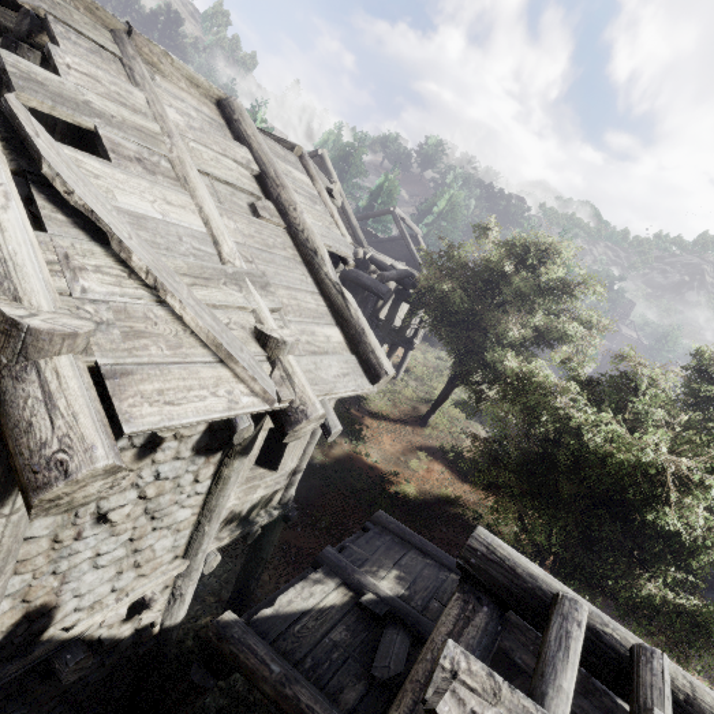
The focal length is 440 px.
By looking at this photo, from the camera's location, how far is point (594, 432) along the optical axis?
8994 millimetres

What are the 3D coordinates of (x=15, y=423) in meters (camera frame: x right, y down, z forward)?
(-2.12, 0.42, 2.72)

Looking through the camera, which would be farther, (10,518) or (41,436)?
(10,518)

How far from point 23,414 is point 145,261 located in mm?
1881

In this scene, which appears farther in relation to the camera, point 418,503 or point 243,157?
point 418,503

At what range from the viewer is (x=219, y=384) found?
4197 millimetres

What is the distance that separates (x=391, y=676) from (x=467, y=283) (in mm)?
14492

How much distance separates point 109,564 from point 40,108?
15.8 ft

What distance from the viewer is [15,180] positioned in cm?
550

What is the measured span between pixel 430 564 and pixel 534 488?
3157 mm

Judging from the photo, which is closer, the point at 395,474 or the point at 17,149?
the point at 17,149

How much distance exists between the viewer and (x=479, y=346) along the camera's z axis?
692 inches

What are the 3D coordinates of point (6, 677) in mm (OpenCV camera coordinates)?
(-3157, 2894, 3865)

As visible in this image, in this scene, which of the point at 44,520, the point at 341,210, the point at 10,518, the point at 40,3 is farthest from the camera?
the point at 341,210

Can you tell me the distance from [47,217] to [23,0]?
3.60m

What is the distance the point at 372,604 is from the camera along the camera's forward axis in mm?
6680

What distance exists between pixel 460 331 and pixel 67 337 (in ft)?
47.3

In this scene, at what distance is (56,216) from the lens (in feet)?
12.5

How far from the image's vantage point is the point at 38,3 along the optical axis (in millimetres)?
5364

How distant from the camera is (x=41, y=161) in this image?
376 centimetres

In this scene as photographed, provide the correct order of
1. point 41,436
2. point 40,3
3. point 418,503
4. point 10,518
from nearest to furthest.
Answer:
1. point 41,436
2. point 10,518
3. point 40,3
4. point 418,503

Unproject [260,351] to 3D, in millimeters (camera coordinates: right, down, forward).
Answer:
(-1097, -56, 4971)

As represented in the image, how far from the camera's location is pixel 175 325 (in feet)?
13.7
